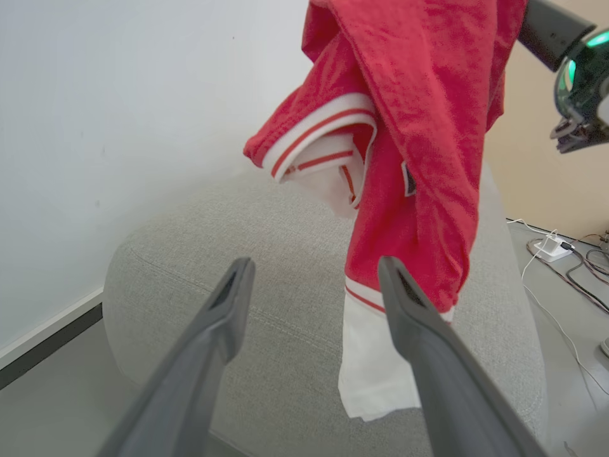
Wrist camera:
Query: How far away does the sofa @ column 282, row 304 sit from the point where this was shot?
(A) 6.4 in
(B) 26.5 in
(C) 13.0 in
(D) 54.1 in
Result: (C)
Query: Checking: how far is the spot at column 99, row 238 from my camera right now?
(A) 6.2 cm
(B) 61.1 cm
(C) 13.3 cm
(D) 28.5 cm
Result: (B)
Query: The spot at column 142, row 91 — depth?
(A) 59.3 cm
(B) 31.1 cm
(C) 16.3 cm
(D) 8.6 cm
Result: (A)
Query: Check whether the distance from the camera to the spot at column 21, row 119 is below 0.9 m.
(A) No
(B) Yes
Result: (B)
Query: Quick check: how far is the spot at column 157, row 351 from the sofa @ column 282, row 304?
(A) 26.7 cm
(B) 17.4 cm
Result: (B)
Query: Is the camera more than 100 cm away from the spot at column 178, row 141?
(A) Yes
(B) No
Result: (B)
